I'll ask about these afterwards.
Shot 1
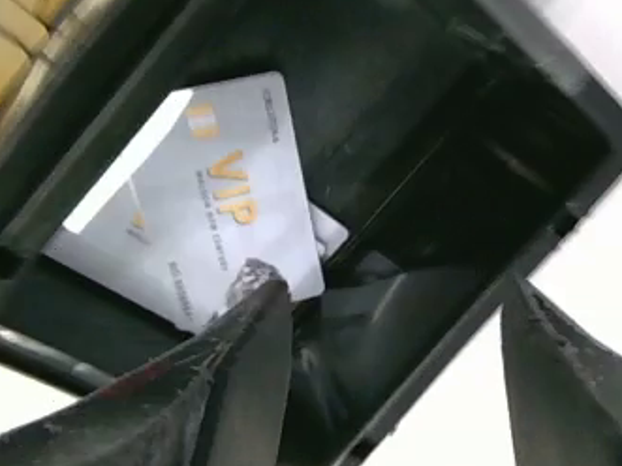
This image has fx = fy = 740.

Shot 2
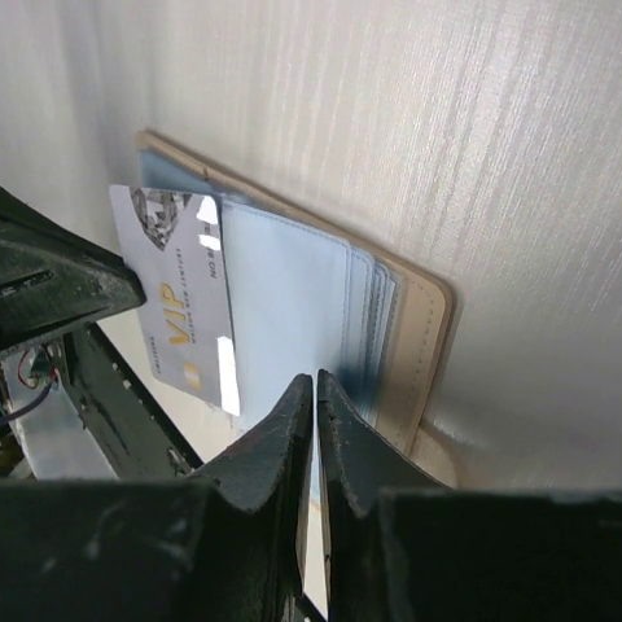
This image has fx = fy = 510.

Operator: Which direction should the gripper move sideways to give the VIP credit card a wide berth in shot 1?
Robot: right
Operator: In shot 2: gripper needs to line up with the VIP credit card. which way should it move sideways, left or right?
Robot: left
